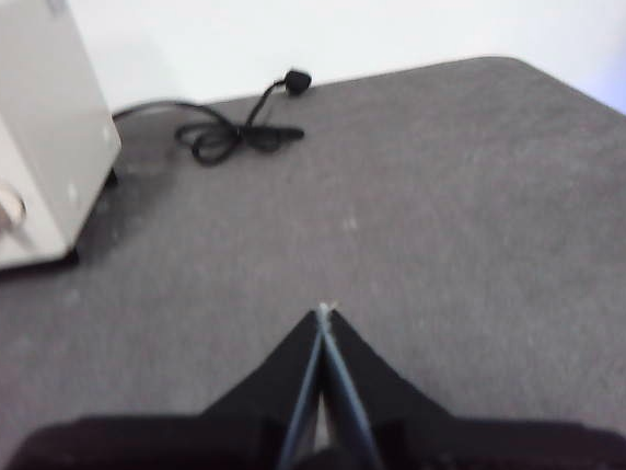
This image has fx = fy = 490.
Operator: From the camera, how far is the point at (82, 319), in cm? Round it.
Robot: 36 cm
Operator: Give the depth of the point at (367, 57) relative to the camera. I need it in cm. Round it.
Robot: 74 cm
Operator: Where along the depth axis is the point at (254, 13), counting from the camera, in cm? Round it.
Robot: 68 cm
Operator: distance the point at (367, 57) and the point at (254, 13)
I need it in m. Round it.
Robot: 0.18 m
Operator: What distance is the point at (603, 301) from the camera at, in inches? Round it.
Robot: 13 in
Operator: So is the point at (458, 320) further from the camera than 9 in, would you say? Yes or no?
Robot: Yes
